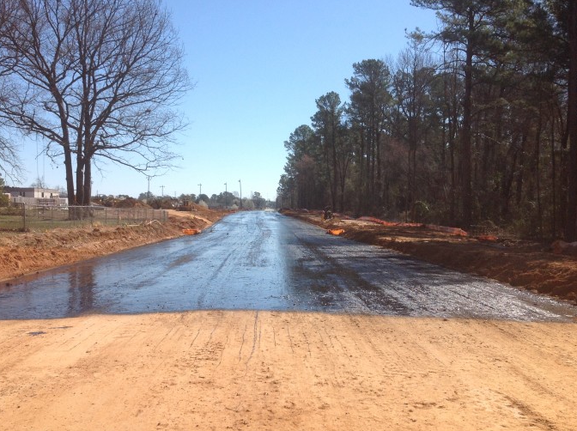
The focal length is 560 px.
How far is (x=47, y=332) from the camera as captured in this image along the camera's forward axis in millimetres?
8190

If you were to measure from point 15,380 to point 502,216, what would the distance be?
36051 millimetres

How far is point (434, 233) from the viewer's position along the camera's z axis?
3168cm

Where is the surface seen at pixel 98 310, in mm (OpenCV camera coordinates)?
(-3478, 1735, 10042)

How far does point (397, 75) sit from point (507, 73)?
26613 millimetres

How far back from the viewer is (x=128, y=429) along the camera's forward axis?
4.68m

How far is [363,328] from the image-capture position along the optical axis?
28.0 ft

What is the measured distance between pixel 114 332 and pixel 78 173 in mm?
32602

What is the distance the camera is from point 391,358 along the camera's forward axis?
6865 mm

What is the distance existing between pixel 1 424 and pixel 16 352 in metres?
2.50

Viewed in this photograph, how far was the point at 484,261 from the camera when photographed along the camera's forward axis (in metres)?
16.8

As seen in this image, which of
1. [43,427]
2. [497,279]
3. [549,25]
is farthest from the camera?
[549,25]

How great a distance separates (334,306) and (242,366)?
164 inches

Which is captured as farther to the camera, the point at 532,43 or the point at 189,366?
the point at 532,43

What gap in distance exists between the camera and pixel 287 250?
2366 cm

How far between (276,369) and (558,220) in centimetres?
2479

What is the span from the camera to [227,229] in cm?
4402

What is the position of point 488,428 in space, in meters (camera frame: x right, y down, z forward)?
(1.70, 1.82, 4.79)

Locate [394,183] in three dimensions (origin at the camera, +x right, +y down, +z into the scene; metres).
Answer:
(12.63, -3.83, 67.29)

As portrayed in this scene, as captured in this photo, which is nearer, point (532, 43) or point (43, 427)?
point (43, 427)

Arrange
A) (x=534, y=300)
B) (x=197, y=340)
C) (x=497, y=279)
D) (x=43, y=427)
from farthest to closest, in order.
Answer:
(x=497, y=279)
(x=534, y=300)
(x=197, y=340)
(x=43, y=427)

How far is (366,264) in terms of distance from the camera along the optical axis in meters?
17.9

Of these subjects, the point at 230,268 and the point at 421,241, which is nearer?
the point at 230,268
